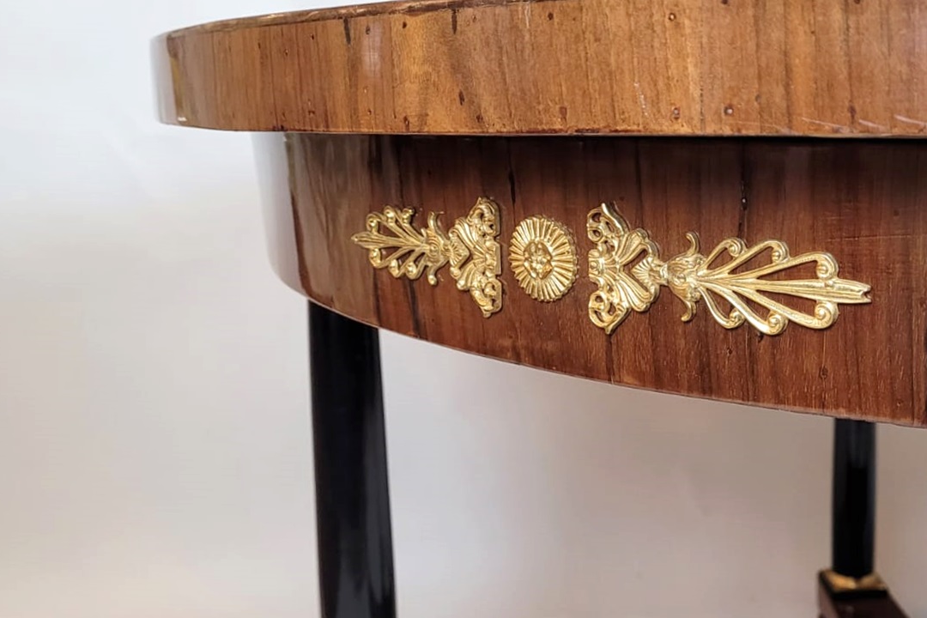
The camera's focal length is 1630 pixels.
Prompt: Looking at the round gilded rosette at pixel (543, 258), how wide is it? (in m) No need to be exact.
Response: roughly 0.04 m

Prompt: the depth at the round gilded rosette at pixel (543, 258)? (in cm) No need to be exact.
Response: The depth is 67 cm.

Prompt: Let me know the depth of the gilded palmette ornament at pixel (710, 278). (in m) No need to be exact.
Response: Close to 0.63 m.

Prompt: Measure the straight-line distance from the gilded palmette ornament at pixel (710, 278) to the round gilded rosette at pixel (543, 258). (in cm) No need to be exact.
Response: Best guess: 8 cm.

